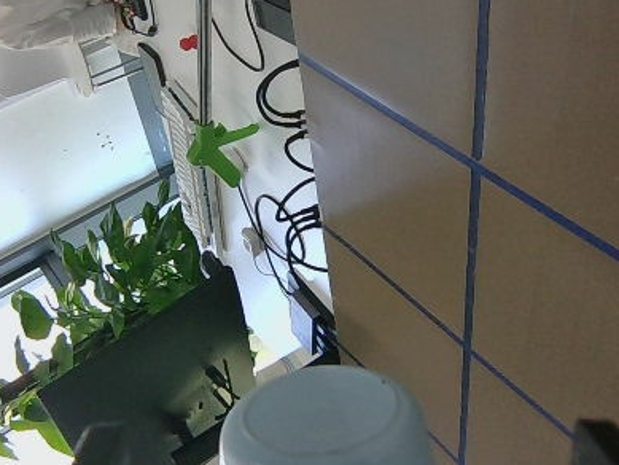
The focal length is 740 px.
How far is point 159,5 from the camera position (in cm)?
116.9

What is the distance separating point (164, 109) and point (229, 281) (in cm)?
40.8

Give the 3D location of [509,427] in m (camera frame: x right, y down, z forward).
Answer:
(0.201, 0.195, 0.768)

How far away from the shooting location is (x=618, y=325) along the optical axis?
1.793 ft

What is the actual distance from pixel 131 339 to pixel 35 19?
814mm

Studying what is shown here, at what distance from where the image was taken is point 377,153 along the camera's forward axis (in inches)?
27.53

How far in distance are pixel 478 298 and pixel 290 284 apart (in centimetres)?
64.8

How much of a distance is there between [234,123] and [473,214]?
24.54 inches

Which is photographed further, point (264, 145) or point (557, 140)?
point (264, 145)

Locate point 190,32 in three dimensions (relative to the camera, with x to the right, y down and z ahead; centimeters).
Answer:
(-18.5, -30.9, 112.4)

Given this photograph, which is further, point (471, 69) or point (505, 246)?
point (505, 246)

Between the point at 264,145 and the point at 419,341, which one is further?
the point at 264,145

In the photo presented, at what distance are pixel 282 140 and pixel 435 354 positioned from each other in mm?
388

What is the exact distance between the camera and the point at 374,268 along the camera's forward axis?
0.84 metres

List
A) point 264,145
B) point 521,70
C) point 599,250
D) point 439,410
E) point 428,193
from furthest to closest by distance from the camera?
point 264,145
point 439,410
point 428,193
point 599,250
point 521,70

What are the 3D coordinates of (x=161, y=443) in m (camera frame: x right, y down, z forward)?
(-0.237, 0.336, 1.211)

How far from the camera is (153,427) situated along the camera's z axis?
117.2 cm

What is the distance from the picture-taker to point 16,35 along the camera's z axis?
1.51 metres

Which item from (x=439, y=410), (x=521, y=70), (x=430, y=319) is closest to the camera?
(x=521, y=70)

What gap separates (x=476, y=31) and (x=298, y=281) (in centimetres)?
79.0

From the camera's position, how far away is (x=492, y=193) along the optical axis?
58.6 cm

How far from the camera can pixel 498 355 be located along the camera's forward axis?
714 mm

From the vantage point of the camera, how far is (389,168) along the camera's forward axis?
0.69 m
